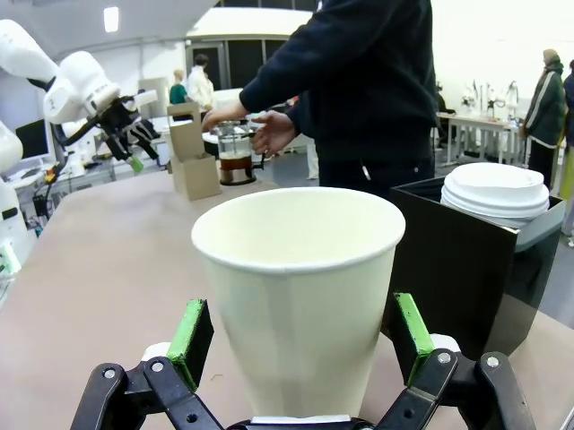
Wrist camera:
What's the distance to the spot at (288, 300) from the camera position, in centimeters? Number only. 9.5
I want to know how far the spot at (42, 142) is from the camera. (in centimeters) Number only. 247.2
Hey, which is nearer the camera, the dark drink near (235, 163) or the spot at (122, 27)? dark drink near (235, 163)
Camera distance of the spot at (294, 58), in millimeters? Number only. 551
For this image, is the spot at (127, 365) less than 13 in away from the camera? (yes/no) yes
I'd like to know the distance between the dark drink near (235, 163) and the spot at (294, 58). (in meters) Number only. 0.358
